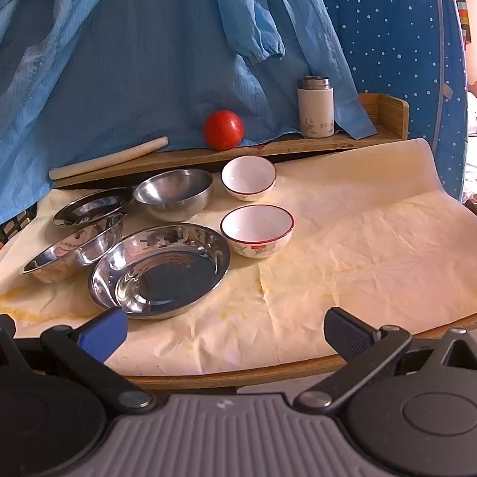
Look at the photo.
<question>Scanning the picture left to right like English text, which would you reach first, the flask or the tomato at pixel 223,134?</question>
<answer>the tomato</answer>
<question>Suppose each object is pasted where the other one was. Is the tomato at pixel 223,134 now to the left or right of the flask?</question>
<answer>right</answer>
